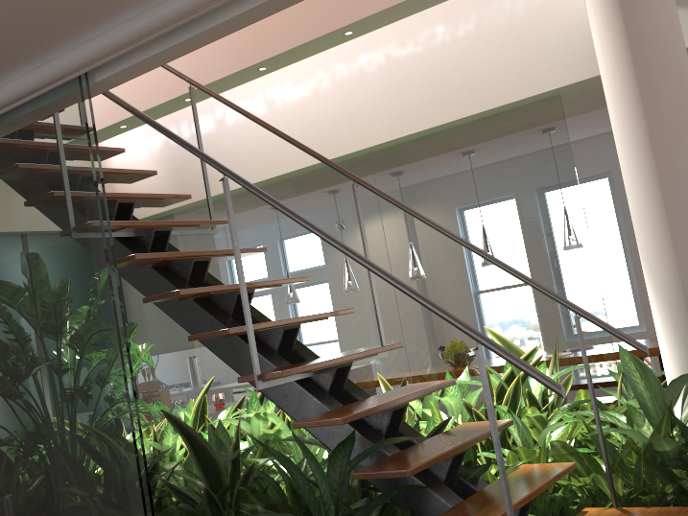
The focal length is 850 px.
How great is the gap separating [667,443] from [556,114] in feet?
6.71

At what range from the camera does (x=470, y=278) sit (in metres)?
4.80

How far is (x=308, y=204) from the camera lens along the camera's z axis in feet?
17.7

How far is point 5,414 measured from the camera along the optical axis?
318 centimetres

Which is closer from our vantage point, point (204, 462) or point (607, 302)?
point (204, 462)

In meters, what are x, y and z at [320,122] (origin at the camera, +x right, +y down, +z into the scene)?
(-0.15, -0.83, 5.15)

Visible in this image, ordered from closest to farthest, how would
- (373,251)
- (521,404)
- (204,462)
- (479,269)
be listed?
(204,462) < (521,404) < (479,269) < (373,251)

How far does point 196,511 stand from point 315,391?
0.72 m

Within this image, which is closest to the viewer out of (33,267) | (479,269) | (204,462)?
(33,267)

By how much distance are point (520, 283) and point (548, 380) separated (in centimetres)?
246

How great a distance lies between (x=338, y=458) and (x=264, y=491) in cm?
74

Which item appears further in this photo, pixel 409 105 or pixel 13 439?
pixel 409 105

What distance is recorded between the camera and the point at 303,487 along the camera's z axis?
269 cm

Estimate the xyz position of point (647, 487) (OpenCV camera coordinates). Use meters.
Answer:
(1.05, 0.79, 3.01)

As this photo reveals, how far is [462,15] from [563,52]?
24.0 inches

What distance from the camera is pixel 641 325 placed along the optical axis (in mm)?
8882

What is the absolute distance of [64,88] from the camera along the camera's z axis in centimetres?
291

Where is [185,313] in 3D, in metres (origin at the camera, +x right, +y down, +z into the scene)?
(-0.62, 0.22, 3.32)

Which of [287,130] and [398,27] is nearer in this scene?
[398,27]

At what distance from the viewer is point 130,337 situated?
14.9 ft

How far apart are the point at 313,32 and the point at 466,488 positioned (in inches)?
94.0

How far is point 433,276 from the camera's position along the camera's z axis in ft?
16.2

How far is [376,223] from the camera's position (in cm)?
513
